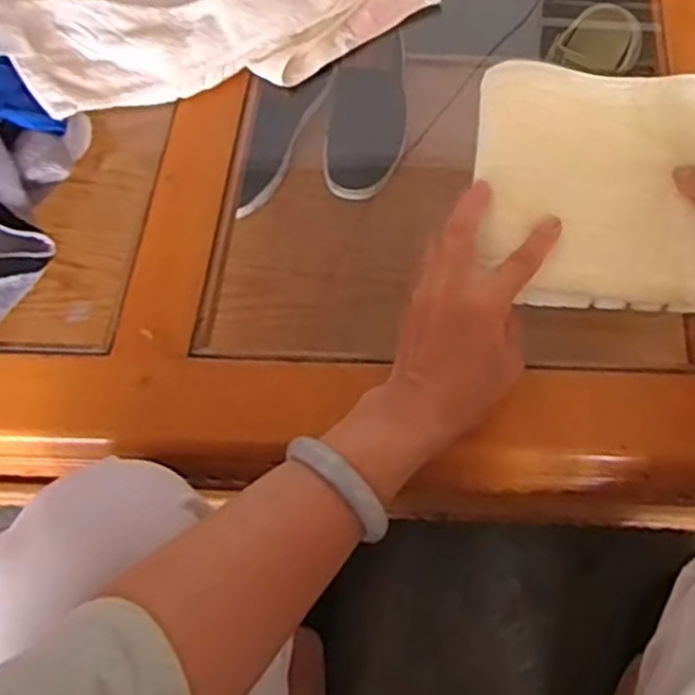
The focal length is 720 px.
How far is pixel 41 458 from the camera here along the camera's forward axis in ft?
1.802

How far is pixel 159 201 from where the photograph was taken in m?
0.551

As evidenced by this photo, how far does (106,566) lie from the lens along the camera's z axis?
431 millimetres

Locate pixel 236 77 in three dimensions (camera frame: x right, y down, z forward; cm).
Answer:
(-8.8, -22.5, 57.8)

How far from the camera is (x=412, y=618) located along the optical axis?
80.8cm

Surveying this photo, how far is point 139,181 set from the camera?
63.0cm

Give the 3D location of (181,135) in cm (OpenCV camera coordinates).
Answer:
(-12.7, -17.3, 57.4)

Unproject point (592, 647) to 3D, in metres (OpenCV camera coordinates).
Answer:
(0.251, 0.284, 0.762)

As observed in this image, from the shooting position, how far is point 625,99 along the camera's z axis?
464 millimetres

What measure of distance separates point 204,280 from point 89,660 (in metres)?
0.254

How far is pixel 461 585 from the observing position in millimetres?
809

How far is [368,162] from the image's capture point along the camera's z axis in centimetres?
87.1

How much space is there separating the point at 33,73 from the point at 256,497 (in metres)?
0.362

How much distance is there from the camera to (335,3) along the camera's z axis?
21.99 inches

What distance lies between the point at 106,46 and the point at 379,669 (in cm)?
63.2

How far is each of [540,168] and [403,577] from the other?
495mm
